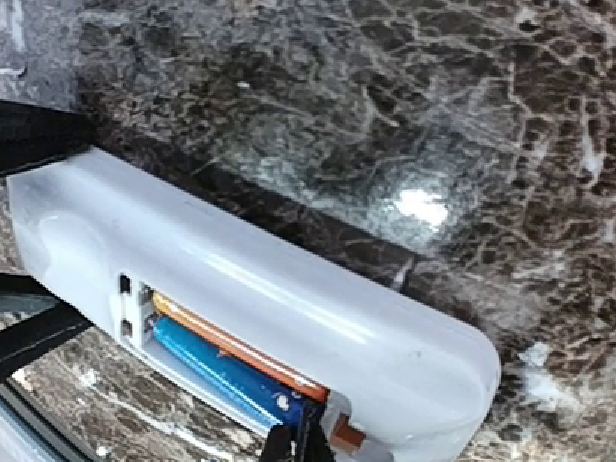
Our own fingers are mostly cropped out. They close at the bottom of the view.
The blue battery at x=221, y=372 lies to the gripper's left.
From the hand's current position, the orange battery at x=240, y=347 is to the left.
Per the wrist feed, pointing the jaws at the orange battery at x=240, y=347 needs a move up.
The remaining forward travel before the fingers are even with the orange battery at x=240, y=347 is 12 millimeters.
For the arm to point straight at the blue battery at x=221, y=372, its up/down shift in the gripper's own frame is 7 millimeters up.
